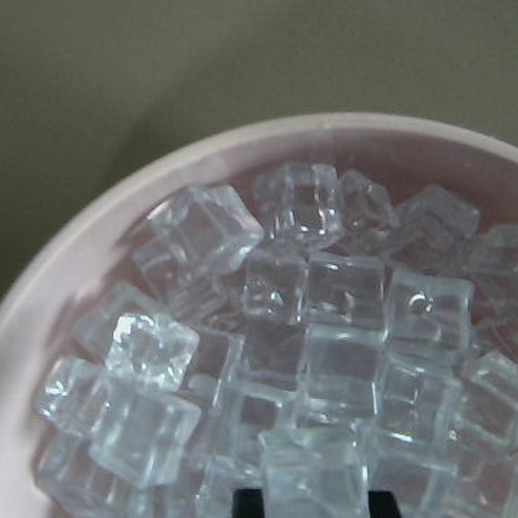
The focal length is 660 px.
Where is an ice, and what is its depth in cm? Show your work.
Position in the image: (343, 284)
Edges: (306, 286), (381, 294)
Size in the image = √((381 − 306)² + (294 − 286)²) = 75 px
Physical size ≈ 2.3 cm
Depth = focal length × physical size ÷ size in the image = 660 × 2.3 ÷ 75 = 20.2 cm
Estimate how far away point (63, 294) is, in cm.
19.3
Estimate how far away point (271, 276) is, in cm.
20.3
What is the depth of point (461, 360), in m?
0.201
